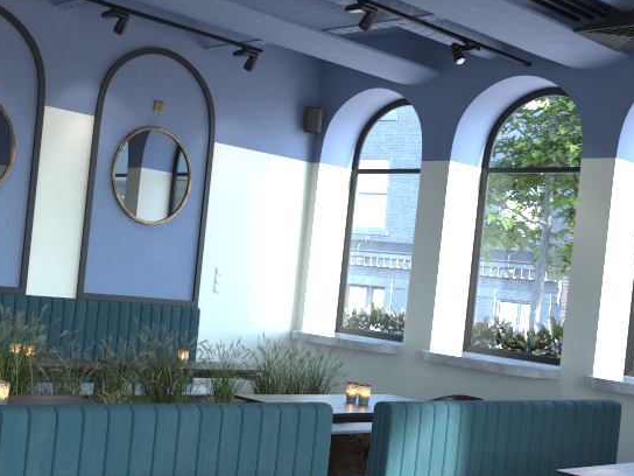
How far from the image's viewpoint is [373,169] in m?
10.5

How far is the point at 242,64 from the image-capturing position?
9.76 metres

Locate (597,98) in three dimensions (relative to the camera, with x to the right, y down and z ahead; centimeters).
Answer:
(220, -109, 829)

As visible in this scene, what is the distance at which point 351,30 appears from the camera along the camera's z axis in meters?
8.29

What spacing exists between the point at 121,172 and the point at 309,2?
86.5 inches

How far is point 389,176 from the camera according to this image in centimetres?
1037

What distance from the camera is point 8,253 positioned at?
8.09 meters

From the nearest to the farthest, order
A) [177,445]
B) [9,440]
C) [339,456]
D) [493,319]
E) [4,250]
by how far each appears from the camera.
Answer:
[9,440] < [177,445] < [339,456] < [4,250] < [493,319]

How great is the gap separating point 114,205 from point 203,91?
4.63 ft

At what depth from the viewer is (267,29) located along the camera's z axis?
808 centimetres

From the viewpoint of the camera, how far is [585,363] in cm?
811

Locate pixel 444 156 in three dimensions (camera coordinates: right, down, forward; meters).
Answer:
(1.13, -0.72, 9.29)

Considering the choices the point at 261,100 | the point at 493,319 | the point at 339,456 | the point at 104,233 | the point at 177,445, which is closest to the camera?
the point at 177,445

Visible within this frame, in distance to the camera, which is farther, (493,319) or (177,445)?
(493,319)

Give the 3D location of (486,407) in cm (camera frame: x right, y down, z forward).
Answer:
(89, 89, 545)

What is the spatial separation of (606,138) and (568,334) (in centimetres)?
156

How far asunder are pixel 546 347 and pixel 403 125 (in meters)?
2.71

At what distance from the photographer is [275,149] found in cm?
1010

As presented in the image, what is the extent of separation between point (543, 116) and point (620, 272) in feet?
5.51

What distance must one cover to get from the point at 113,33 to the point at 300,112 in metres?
2.27

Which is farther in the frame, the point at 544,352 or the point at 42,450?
the point at 544,352

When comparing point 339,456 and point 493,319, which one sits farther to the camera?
point 493,319

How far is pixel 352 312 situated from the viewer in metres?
10.5
